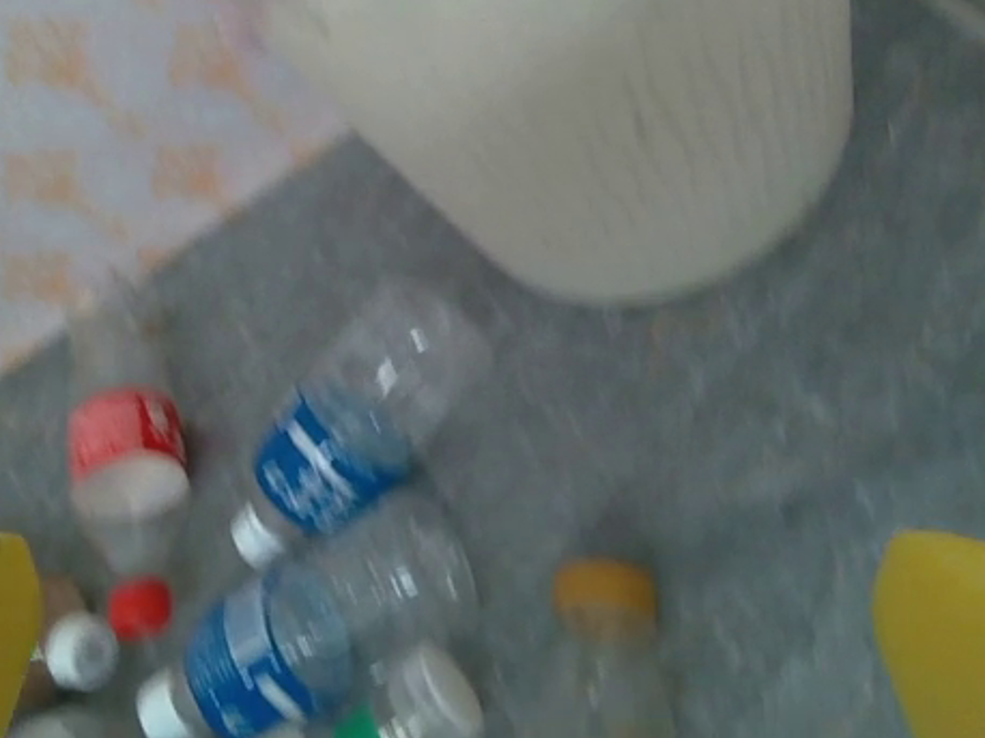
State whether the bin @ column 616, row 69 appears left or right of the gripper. right
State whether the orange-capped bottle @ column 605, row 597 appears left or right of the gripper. right
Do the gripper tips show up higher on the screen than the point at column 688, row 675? yes
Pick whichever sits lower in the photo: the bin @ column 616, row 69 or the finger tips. the finger tips
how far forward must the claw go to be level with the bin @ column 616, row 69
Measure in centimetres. approximately 20.4 centimetres
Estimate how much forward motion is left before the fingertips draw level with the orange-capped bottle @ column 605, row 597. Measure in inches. approximately 6.3 inches
